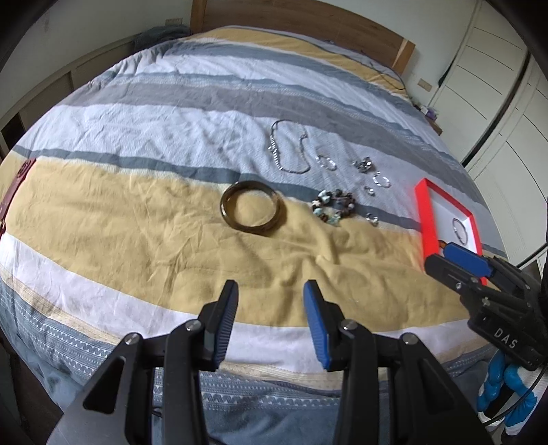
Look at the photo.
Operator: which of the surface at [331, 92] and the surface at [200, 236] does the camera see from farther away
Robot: The surface at [331, 92], by depth.
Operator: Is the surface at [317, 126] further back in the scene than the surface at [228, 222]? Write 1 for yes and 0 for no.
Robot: 1
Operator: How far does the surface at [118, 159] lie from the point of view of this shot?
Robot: It's about 25.8 centimeters away.
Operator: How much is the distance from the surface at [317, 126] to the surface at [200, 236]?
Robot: I get 34.0 centimeters.
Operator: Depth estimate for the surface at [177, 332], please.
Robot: That's 7.3 centimeters.
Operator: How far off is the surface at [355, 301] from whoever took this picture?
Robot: It's about 22.2 centimeters away.
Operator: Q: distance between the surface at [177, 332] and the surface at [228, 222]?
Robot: Somewhere around 17.7 centimeters.
